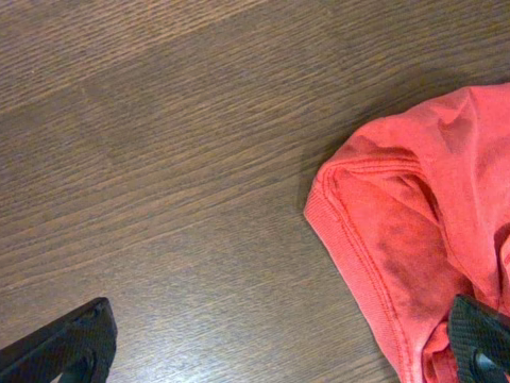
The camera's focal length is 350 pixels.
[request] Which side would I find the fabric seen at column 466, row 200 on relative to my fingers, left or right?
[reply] right
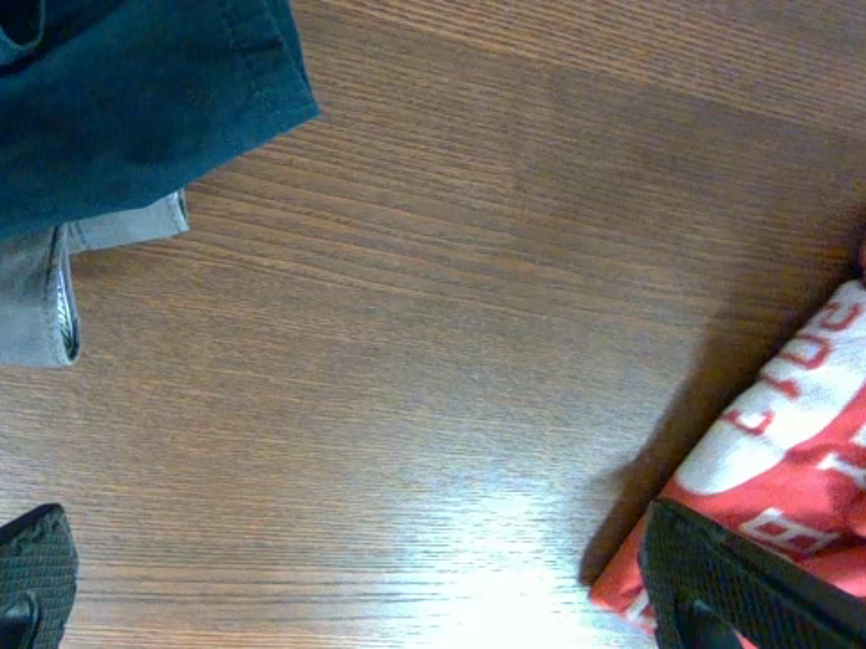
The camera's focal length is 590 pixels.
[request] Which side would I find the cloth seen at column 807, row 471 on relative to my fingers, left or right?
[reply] right
